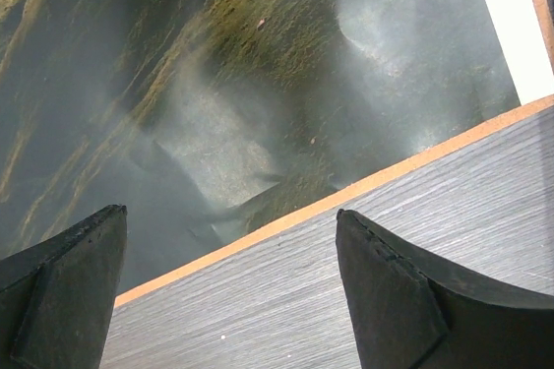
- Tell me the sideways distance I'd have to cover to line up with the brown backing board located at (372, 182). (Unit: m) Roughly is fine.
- 0.06 m to the right.
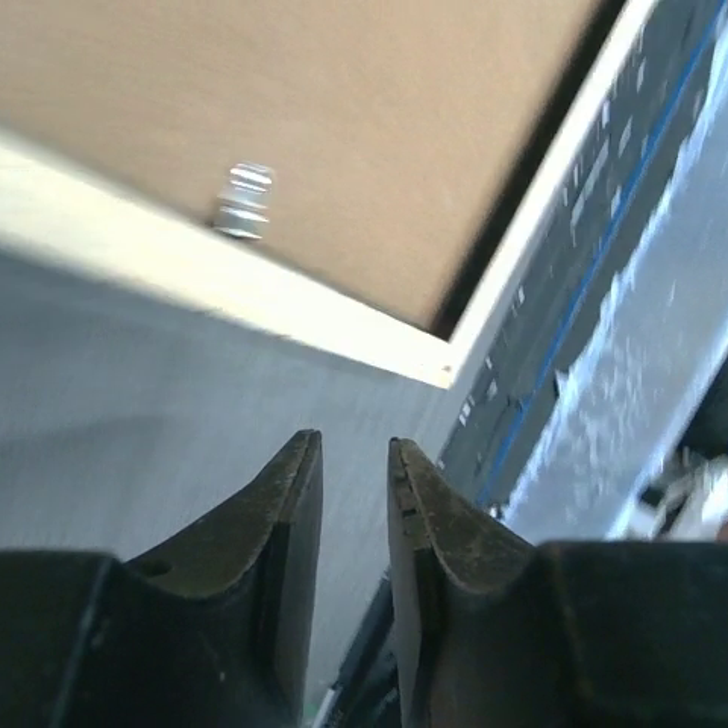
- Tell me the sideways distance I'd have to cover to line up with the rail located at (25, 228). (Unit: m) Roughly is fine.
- 0.06 m to the left.
